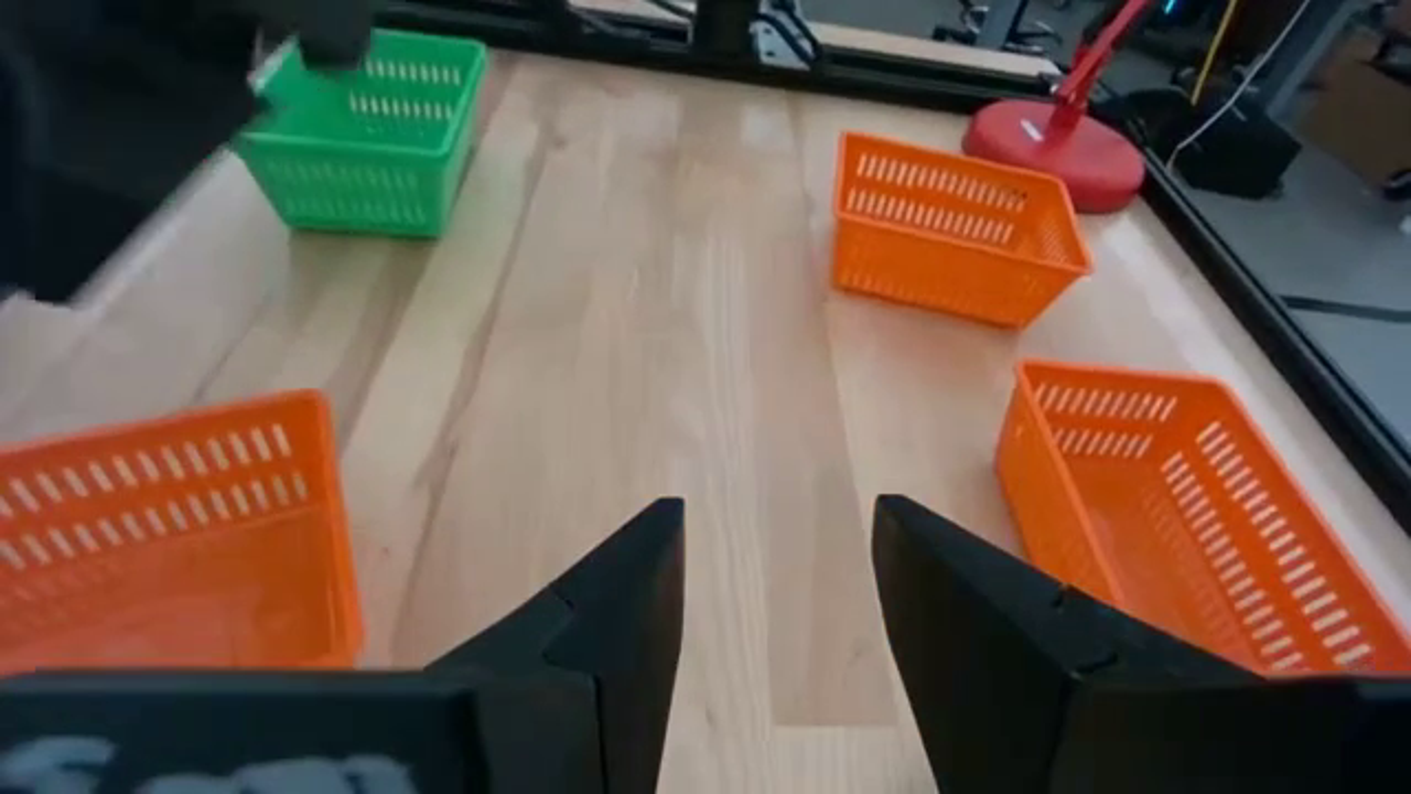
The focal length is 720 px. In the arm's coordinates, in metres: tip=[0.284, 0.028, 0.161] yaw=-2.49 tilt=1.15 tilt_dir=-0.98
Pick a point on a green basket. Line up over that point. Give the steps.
Green basket: pixel (356, 153)
Spot straight below the gripper: below the picture
Gap right in the picture ≈ -0.181 m
Gap up in the picture ≈ 0.285 m
Picture right, in the arm's axes = (cos(yaw), sin(yaw)) = (cos(-2.49), sin(-2.49)) = (-0.795, -0.606)
Picture up, in the arm's axes = (-sin(yaw), cos(yaw)) = (0.606, -0.795)
Move = gap right × picture right + gap up × picture up = -0.181 × (-0.795, -0.606) + 0.285 × (0.606, -0.795) = (0.317, -0.117) m
Goal = tip + move = (0.284, 0.028) + (0.317, -0.117) = (0.601, -0.089) m
Length of the move = √(0.317² + (-0.117)²) = 0.338 m
Already lined up (within 0.02 m)? 0.338 ≥ 0.02, so no
